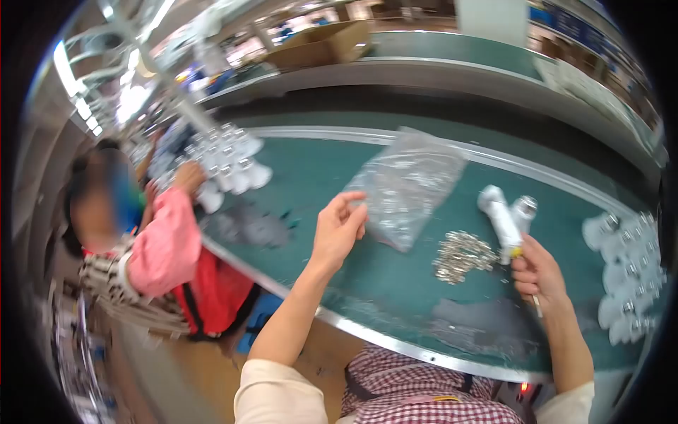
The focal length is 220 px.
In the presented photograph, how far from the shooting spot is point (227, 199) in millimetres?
566

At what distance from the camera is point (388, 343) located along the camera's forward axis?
0.287 m

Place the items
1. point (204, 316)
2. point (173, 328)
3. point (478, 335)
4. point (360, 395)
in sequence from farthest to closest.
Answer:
1. point (204, 316)
2. point (173, 328)
3. point (360, 395)
4. point (478, 335)

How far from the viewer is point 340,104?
3.466 ft

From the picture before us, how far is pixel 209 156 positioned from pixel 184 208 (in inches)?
12.48

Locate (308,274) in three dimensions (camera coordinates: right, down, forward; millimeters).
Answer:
(-47, 76, 273)

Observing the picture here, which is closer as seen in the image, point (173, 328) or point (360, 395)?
point (360, 395)

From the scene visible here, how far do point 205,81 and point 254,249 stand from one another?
1.788m

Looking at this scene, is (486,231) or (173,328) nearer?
(486,231)

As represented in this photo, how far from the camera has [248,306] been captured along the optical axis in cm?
63.8

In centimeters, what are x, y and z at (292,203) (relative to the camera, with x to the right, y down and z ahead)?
(-11.6, -2.9, 47.1)

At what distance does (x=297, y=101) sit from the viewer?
3.364ft

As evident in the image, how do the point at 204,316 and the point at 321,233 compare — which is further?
the point at 204,316

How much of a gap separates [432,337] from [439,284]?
0.086m

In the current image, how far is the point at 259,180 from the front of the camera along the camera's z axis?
1.743 feet

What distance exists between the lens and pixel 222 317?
563 millimetres

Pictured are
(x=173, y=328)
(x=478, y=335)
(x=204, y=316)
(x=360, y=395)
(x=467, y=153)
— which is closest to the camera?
(x=478, y=335)

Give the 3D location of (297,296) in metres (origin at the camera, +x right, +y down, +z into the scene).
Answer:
(-0.062, 0.105, 0.268)

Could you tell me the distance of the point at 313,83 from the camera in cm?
79.8

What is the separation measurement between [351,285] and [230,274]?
0.472 metres

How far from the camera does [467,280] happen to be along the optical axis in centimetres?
29.2

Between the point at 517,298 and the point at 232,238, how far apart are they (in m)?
0.613

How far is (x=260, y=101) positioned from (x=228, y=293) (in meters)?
1.055
